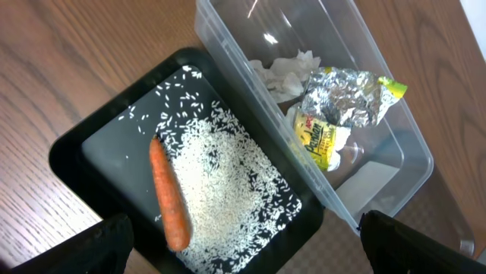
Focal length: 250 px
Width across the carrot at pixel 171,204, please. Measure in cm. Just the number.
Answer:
2.4
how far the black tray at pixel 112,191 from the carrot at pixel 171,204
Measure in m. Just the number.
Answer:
0.069
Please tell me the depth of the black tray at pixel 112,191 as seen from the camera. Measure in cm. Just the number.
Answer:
27.6
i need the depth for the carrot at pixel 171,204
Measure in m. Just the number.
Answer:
0.273
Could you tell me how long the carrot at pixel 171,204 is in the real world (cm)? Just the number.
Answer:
13.0
